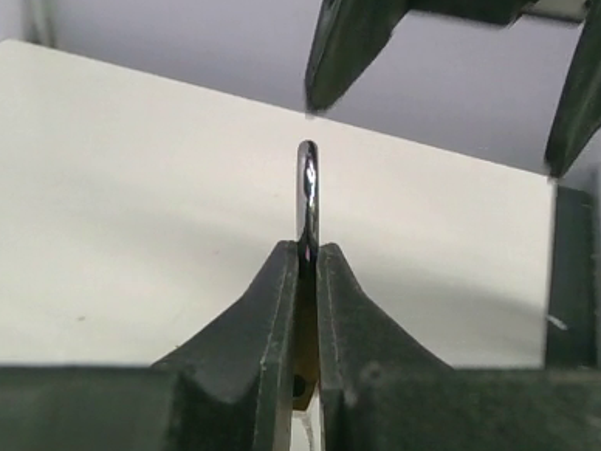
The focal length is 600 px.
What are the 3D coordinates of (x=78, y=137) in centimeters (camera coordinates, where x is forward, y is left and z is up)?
(59.6, 21.9, 8.8)

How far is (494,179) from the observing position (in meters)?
0.600

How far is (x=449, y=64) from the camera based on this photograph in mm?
644

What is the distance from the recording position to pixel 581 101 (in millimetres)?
133

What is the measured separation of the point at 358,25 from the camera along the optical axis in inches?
6.79

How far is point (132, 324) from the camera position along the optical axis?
0.405m

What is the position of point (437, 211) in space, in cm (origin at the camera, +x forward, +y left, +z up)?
(54.3, -12.4, 1.3)

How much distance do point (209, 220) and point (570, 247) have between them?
323mm

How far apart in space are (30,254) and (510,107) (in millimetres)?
496

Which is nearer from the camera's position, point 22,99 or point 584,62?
point 584,62

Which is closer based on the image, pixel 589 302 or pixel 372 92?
pixel 589 302

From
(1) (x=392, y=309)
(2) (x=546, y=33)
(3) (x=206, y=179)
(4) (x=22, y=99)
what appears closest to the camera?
(1) (x=392, y=309)

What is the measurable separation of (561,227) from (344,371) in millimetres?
544

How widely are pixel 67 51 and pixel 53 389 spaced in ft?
2.908

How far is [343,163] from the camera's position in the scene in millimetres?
597

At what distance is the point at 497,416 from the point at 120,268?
0.439 meters

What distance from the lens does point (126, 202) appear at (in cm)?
51.5

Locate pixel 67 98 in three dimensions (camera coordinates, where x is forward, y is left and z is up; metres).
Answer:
(0.659, 0.256, 0.140)

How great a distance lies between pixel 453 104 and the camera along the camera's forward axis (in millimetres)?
668

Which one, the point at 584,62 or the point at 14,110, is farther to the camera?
the point at 14,110

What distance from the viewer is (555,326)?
1.500 feet

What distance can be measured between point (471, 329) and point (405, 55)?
0.349 meters

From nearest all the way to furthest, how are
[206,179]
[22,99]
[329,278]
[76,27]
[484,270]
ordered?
[329,278]
[484,270]
[206,179]
[22,99]
[76,27]
